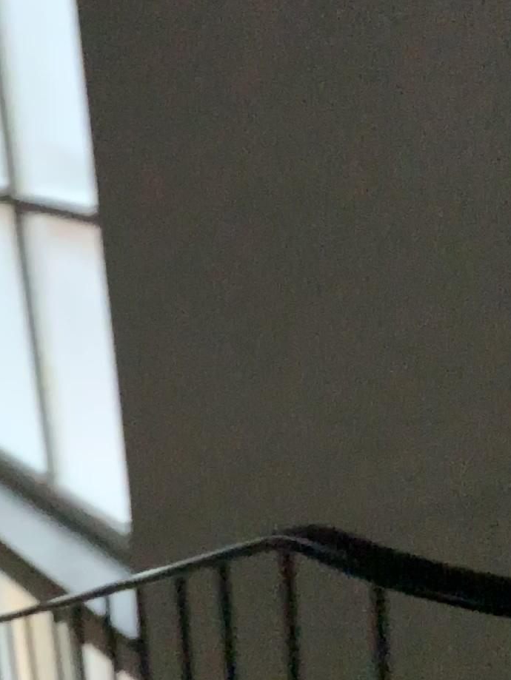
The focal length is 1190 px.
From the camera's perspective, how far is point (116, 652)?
8.41 feet

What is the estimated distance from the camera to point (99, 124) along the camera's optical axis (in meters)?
2.23

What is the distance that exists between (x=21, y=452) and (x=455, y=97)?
2.26 metres

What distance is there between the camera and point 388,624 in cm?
186

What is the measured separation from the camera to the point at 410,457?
1747mm

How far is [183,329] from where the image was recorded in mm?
2172

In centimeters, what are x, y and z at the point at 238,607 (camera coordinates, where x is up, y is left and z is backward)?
(-48, 3, -213)

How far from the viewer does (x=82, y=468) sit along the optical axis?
3168 millimetres

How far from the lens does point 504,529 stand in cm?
162

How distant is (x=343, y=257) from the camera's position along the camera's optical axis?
176 cm

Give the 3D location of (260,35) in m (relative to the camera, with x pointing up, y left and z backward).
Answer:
(0.45, -0.01, -1.80)

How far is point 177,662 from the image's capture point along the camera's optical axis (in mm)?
2437

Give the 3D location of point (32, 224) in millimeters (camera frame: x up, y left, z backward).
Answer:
(303, 585, -3115)
